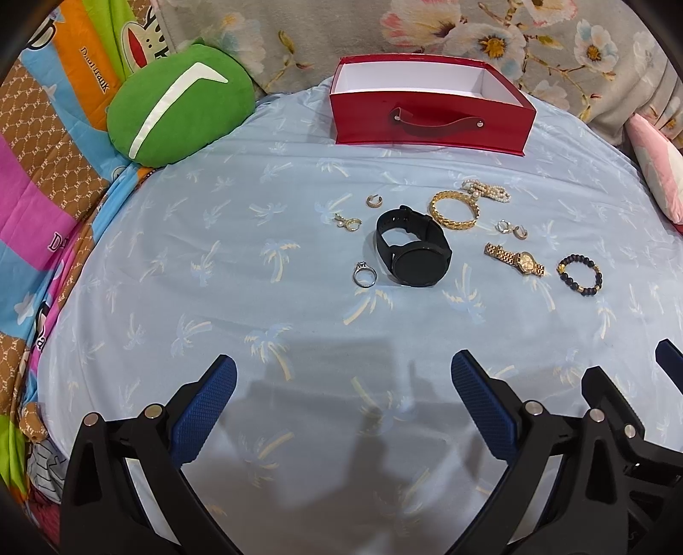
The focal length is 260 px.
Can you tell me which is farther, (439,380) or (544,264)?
(544,264)

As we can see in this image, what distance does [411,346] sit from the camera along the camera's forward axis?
191 millimetres

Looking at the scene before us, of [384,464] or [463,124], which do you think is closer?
[384,464]

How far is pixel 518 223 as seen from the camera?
0.253 meters

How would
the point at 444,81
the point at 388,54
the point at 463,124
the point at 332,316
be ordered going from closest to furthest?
the point at 332,316 < the point at 463,124 < the point at 388,54 < the point at 444,81

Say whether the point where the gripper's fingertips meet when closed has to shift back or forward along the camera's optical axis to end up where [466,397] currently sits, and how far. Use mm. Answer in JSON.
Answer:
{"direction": "back", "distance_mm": 39}

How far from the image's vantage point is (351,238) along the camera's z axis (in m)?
0.260

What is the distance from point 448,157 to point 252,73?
1.697ft

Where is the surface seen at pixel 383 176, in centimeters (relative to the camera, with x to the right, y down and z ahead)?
(5.4, -12.9, 31.7)

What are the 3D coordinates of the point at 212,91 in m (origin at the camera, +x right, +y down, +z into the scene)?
(-0.282, -0.407, 0.418)

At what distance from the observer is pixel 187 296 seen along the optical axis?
24.1 centimetres

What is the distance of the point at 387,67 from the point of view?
429mm

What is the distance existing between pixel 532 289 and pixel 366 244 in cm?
17.3

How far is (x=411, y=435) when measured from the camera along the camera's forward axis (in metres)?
0.154

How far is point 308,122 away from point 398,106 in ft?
0.611

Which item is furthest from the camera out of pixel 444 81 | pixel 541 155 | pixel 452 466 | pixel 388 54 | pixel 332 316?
pixel 444 81

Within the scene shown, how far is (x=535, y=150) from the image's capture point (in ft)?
1.152

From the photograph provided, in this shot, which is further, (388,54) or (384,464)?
(388,54)

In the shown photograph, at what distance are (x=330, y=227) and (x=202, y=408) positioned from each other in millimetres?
223

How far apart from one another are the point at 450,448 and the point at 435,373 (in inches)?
2.31

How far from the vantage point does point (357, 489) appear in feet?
0.443

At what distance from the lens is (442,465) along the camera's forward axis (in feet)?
0.448

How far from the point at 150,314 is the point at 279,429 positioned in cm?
19.2

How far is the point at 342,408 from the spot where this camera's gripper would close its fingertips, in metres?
0.071

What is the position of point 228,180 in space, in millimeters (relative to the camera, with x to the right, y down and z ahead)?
(-173, -148, 358)

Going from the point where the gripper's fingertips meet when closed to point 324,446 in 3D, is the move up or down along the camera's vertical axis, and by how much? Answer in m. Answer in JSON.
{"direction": "down", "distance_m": 0.083}

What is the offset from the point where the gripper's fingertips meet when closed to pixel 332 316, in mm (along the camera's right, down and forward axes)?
(-7, -2, 83)
